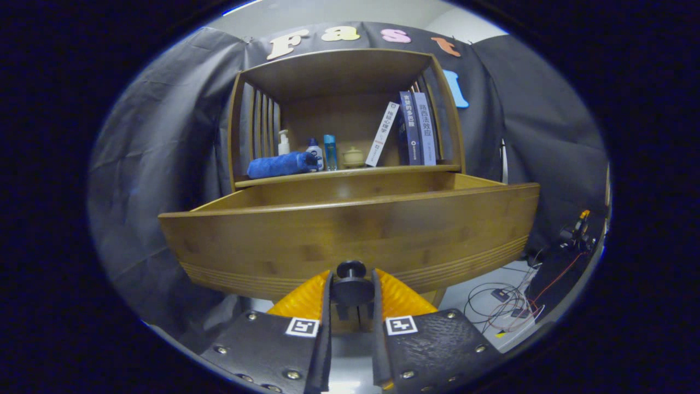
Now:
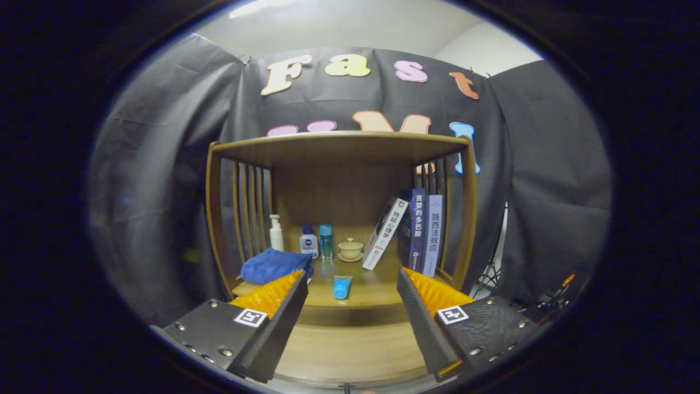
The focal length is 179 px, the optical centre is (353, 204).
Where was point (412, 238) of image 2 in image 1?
[407, 129]
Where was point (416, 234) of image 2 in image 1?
[410, 124]
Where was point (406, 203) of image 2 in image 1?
[397, 105]
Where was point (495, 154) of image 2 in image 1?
[482, 95]
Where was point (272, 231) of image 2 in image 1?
[280, 145]
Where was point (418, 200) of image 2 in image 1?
[406, 99]
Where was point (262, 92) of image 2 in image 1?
[268, 57]
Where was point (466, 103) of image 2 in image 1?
[448, 58]
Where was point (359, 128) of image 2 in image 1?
hidden
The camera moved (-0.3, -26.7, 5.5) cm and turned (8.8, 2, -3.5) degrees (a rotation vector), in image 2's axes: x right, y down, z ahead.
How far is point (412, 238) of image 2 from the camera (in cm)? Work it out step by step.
Match in image 1: (407, 129)
Lens distortion: too large to triangulate
Estimated depth ≈ 44.0 cm
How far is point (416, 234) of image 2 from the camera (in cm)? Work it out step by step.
Match in image 1: (410, 124)
Lens distortion: too large to triangulate
Estimated depth ≈ 43.6 cm
